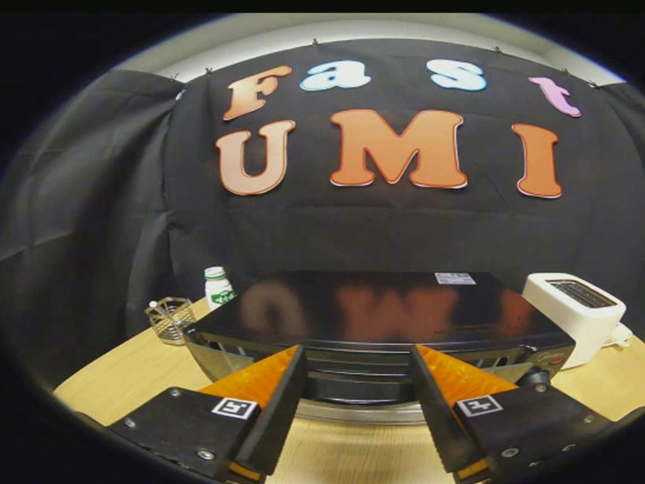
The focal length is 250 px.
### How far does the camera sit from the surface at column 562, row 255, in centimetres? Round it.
45 centimetres.

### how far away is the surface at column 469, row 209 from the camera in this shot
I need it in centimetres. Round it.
52 centimetres.

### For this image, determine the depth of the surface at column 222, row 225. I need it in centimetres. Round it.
76 centimetres.

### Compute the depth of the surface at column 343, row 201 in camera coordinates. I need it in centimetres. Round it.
62 centimetres.

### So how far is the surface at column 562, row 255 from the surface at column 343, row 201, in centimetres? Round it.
63 centimetres.

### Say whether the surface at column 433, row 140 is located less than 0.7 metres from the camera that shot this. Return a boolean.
True

